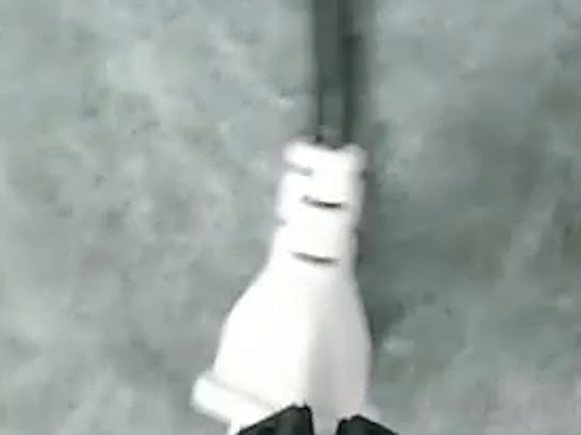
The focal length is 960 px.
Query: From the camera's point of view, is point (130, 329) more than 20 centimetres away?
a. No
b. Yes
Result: a
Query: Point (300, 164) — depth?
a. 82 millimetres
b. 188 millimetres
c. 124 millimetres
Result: c
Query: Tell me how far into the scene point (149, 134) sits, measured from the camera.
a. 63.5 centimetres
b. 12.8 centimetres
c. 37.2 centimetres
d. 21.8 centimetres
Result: b
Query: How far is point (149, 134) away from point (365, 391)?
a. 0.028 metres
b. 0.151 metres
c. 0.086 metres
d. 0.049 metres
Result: d
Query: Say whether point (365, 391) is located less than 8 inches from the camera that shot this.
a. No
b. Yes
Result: b
